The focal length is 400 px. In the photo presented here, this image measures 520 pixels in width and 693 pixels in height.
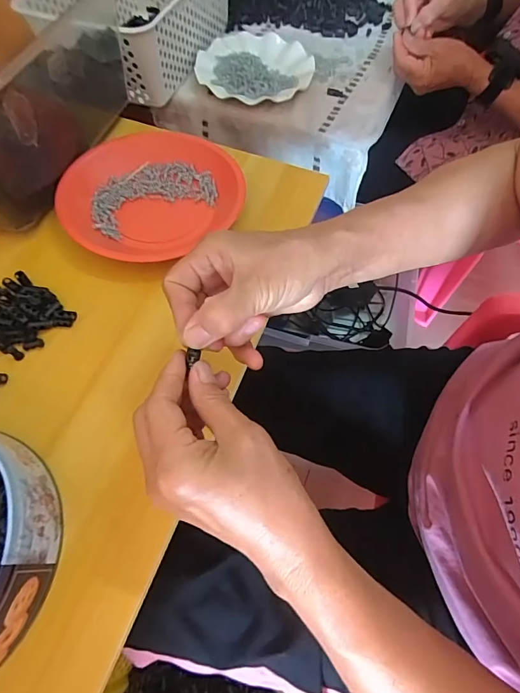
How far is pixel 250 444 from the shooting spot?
0.756 feet

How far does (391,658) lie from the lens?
0.207 metres

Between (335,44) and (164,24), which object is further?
(335,44)

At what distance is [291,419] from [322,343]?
13.7 cm

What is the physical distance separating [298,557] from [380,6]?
0.952m

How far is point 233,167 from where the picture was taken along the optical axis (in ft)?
1.538

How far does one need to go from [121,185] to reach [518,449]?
0.471 m

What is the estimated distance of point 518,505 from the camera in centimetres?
22.4

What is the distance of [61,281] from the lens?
41.9 centimetres

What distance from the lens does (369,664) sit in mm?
210

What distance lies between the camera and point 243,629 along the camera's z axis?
0.320 m

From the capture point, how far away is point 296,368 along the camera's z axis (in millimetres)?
508

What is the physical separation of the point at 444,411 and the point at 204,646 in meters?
0.295

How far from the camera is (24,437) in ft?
1.137

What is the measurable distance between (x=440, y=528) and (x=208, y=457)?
25.4 centimetres

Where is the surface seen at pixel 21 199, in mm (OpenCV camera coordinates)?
(-238, -149, 421)

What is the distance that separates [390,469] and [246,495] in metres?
0.322

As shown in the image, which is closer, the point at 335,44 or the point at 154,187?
the point at 154,187

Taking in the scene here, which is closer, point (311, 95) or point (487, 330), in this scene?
point (487, 330)

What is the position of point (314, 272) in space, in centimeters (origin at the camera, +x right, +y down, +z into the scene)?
(3.7, -4.9, 26.7)

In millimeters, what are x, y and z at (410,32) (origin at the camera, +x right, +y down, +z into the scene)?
(229, -474, 583)

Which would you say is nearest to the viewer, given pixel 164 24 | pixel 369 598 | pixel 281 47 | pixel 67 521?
pixel 369 598

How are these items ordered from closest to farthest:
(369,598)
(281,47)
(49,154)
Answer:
1. (369,598)
2. (49,154)
3. (281,47)
